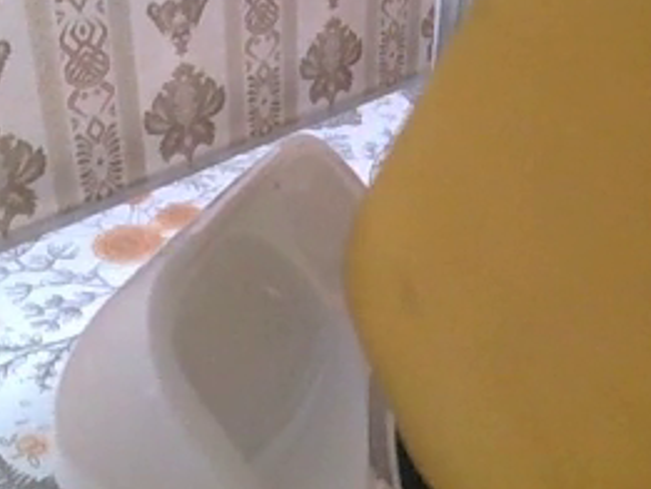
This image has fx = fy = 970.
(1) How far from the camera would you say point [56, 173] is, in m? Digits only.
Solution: 0.652
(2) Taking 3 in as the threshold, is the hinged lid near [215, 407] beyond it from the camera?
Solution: nope
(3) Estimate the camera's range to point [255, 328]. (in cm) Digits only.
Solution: 6.2
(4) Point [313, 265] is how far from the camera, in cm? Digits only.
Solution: 7.3
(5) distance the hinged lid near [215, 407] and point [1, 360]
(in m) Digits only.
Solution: 0.494
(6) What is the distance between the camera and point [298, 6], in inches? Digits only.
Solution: 29.0
